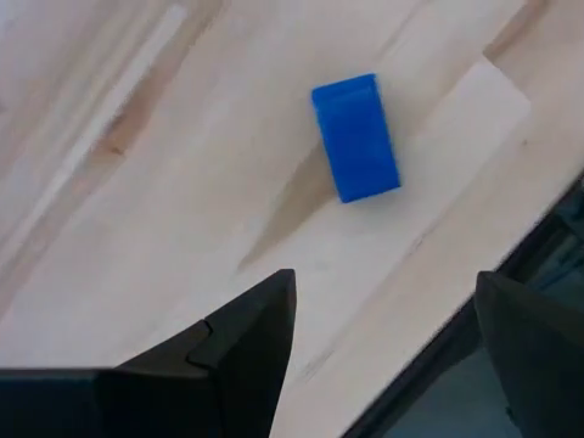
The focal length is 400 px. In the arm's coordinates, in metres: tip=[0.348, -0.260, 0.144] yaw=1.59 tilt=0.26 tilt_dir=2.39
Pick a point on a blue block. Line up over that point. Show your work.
Blue block: pixel (357, 138)
Going straight down, the gripper lands at: (325, 219)
Gap right in the image ≈ 0.015 m
Gap up in the image ≈ 0.047 m
Image right, in the arm's axes = (cos(yaw), sin(yaw)) = (cos(1.59), sin(1.59)) = (-0.019, 1.000)
Image up, in the arm's axes = (-sin(yaw), cos(yaw)) = (-1.000, -0.019)
Move = gap right × image right + gap up × image up = 0.015 × (-0.019, 1.000) + 0.047 × (-1.000, -0.019) = (-0.047, 0.014) m
New position = tip + move = (0.348, -0.260) + (-0.047, 0.014) = (0.301, -0.246) m
Length of the move = √((-0.047)² + 0.014²) = 0.049 m
Lined up before moving (within 0.02 m)? 0.049 ≥ 0.02, so no
